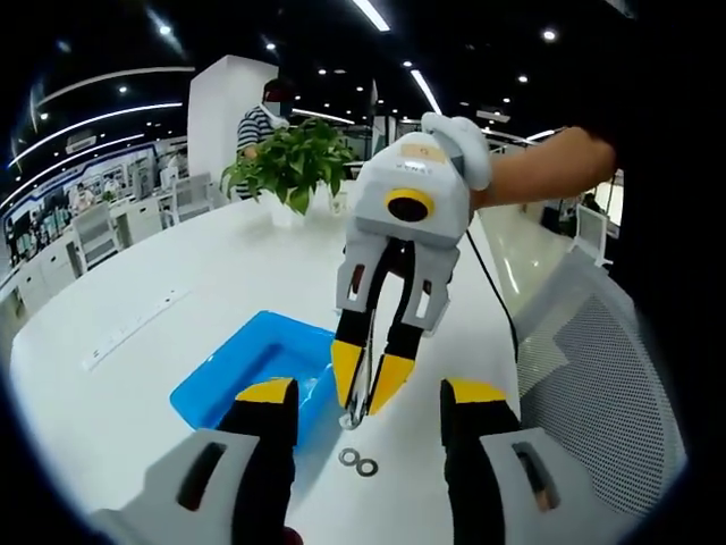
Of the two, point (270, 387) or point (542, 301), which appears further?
point (542, 301)

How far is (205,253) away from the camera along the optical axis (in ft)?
1.76

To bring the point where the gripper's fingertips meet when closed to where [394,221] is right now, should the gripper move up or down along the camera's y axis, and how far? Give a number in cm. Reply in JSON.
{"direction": "up", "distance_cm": 9.1}

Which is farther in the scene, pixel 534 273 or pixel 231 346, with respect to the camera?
pixel 534 273

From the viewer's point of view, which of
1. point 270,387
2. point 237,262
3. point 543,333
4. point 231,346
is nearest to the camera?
point 270,387

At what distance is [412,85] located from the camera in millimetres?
3601

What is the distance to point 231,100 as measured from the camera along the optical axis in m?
2.16

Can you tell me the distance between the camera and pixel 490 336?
0.32 meters

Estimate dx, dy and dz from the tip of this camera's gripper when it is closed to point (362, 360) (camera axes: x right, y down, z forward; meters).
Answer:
(-0.007, -0.001, 0.035)

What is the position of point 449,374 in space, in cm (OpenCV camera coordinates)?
(10.1, 12.4, 26.4)

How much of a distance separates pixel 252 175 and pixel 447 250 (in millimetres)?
618

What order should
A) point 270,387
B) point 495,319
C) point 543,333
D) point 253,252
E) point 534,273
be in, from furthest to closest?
point 534,273 > point 253,252 > point 495,319 > point 543,333 > point 270,387

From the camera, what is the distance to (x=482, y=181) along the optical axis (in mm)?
128

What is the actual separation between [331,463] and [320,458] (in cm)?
1.2

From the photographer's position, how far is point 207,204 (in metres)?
2.06

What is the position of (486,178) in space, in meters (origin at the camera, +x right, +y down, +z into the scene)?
(0.072, -0.058, 0.126)

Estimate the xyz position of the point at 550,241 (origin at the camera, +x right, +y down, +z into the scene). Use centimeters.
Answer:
(334.2, -58.3, 342.0)

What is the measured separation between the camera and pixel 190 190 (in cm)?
189.5

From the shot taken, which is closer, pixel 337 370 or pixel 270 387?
pixel 270 387

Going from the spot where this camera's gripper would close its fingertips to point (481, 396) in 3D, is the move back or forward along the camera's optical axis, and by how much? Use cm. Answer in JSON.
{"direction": "back", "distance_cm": 3.5}

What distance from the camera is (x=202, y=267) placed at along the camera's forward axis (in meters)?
0.47

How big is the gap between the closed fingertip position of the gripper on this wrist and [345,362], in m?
0.04

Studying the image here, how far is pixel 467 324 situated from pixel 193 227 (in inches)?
38.11

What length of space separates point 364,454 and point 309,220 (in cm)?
73.6

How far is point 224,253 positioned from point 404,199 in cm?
57.1

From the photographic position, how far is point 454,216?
0.422ft

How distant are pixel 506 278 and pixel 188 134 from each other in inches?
177.58
